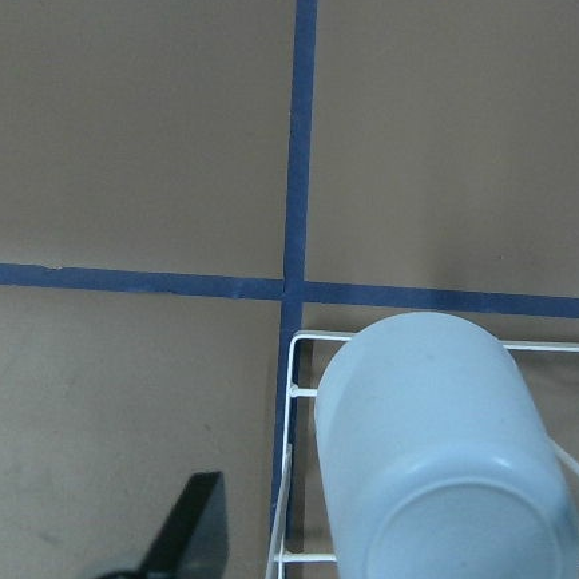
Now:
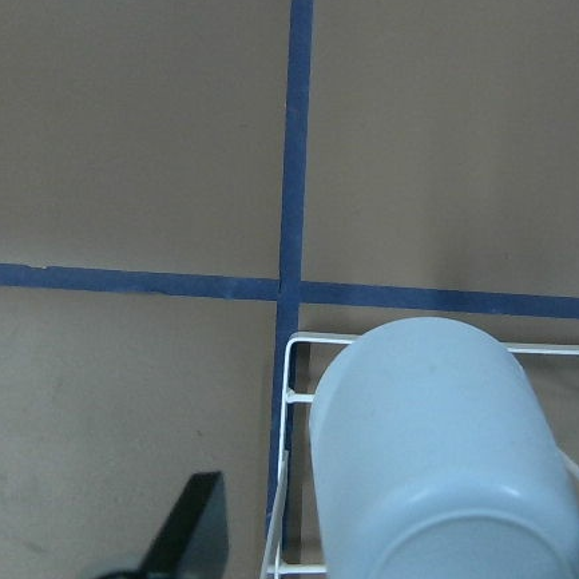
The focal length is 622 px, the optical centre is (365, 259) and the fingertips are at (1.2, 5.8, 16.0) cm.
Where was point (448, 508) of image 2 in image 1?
[445, 477]
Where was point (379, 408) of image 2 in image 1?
[380, 392]
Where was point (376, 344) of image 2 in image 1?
[376, 336]
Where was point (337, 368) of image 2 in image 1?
[339, 361]
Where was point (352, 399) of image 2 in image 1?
[355, 385]
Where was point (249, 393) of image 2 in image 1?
[255, 389]
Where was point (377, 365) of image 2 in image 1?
[378, 355]
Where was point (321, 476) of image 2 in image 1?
[327, 458]
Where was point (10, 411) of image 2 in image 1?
[25, 406]
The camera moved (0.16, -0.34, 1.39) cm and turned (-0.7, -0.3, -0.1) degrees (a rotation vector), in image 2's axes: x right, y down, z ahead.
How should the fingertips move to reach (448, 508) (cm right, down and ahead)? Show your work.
In image 1: (445, 477)
Lens distortion: small
Without the rotation = (445, 477) rotated by (0.7, 0.3, 0.1) degrees = (448, 469)
Shift in y = 469 − 508 = -39 px
Pixels from centre = 469 − 259 = 210 px
Depth = (focal length × move down − pixels from centre × move ahead) ÷ shift = (622 × (-0.34) − 210 × 1.39) ÷ (-39) = (-211.48 − 291.9) ÷ (-39) = -503.38 ÷ (-39) = 12.9 cm
Right of the camera = (x − centre x) × depth ÷ focal length = (448 − 365) × 12.9 ÷ 622 = 1.7 cm
Down from the camera = (y − centre y) × depth ÷ focal length = (508 − 259) × 12.9 ÷ 622 = 5.2 cm
Offset = (right, down, depth) − fingertips = (1.7, 5.2, 12.9) − (1.2, 5.8, 16.0) = (0.5, -0.6, -3.1) cm
Is that point where the fingertips would close? maybe
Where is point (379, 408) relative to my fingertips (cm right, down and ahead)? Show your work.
In image 1: (380, 392)
Lens distortion: small
Without the rotation = (380, 392) rotated by (0.7, 0.3, 0.1) degrees = (383, 384)
Shift in y = 384 − 408 = -24 px
Pixels from centre = 384 − 259 = 125 px
Depth = (focal length × move down − pixels from centre × move ahead) ÷ shift = (622 × (-0.34) − 125 × 1.39) ÷ (-24) = (-211.48 − 173.75) ÷ (-24) = -385.23 ÷ (-24) = 16.1 cm
Right of the camera = (x − centre x) × depth ÷ focal length = (379 − 365) × 16.1 ÷ 622 = 0.4 cm
Down from the camera = (y − centre y) × depth ÷ focal length = (408 − 259) × 16.1 ÷ 622 = 3.9 cm
Offset = (right, down, depth) − fingertips = (0.4, 3.9, 16.1) − (1.2, 5.8, 16.0) = (-0.8, -1.9, 0.1) cm
Is that point where the fingertips would close? no
